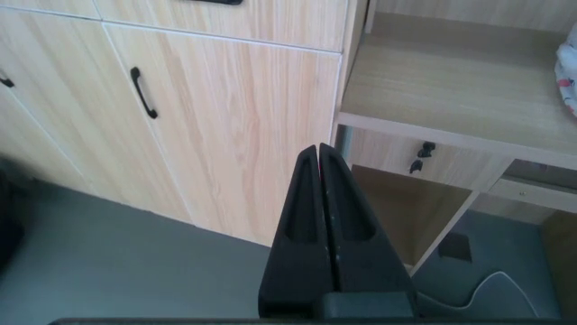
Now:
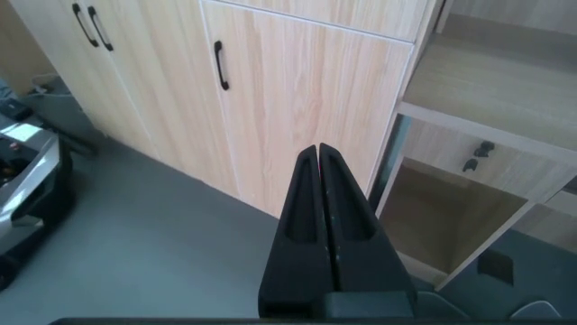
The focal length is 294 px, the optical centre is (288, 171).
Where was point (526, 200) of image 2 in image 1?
[470, 191]
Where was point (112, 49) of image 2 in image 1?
[12, 84]
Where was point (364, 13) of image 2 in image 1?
[285, 27]
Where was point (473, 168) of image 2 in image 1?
[419, 168]
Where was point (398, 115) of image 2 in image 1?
[339, 125]
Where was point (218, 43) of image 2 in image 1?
[135, 70]
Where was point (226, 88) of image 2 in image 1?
[154, 116]
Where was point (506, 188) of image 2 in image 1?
[452, 182]
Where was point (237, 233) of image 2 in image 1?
[197, 261]
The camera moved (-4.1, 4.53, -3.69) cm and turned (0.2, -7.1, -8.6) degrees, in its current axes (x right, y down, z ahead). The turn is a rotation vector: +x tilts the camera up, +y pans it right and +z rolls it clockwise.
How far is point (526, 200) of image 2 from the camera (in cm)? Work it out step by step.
In image 1: (470, 191)
Lens distortion: small
Without the rotation = (470, 191) rotated by (-0.2, 7.1, 8.6) degrees = (519, 226)
Parallax in y = 226 - 200 = 26 px
Pixels from centre = 226 - 171 = 55 px
Depth = (focal length * move down - pixels from centre * move ahead) / parallax = (294 * 4.53 - 55 * (-3.69)) / 26 = (1331.82 - (-202.95)) / 26 = 1534.77 / 26 = 59.0 cm
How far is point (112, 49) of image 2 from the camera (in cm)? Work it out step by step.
In image 1: (12, 84)
Lens distortion: small
Without the rotation = (12, 84) rotated by (-0.2, 7.1, 8.6) degrees = (88, 59)
Parallax in x = 88 - 112 = -24 px
Pixels from centre = 88 - 288 = -200 px
Depth = (focal length * move right - pixels from centre * move ahead) / parallax = (294 * (-4.1) - (-200) * (-3.69)) / (-24) = (-1205.4 - 738) / (-24) = -1943.4 / (-24) = 81.0 cm
